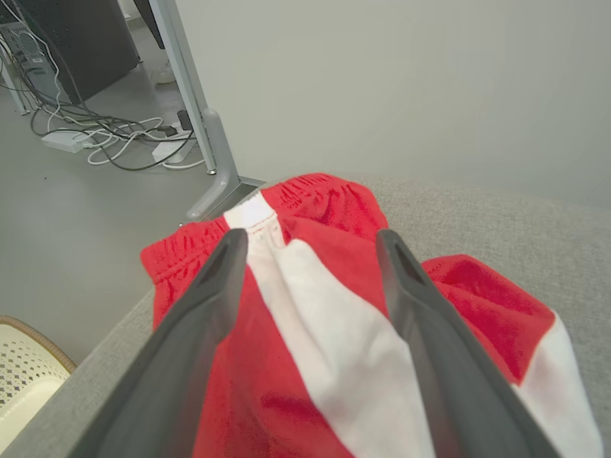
> Which sits further from the lens, the point at (164, 333) or the point at (384, 242)?
point at (384, 242)
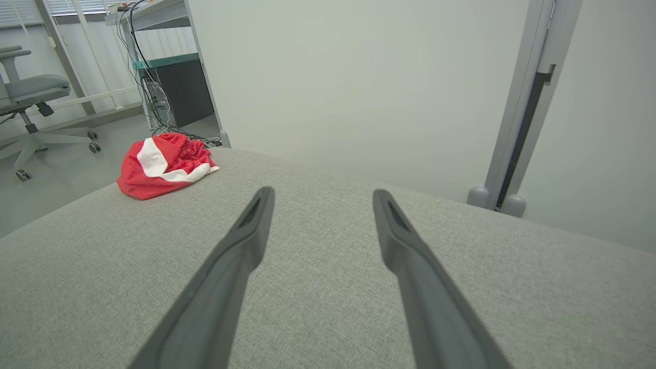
> Which sits further from the lens, the point at (103, 120) or the point at (302, 24)?
point at (103, 120)
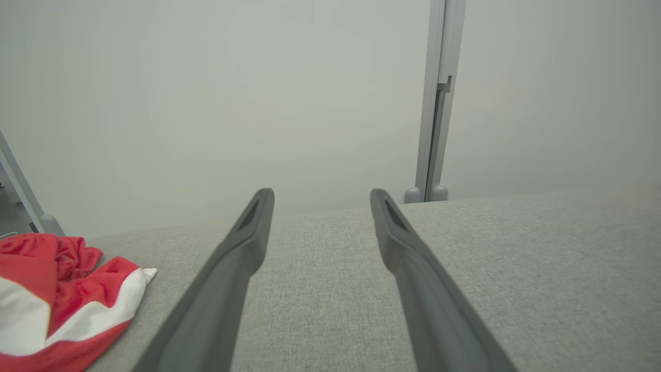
> Which sits further from the lens, the point at (392, 115) or the point at (416, 310)?
point at (392, 115)
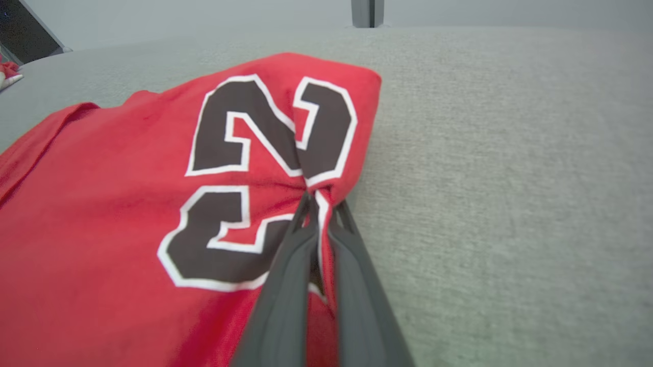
> Which sits further from the lens, the point at (470, 230) or the point at (103, 52)?
point at (103, 52)
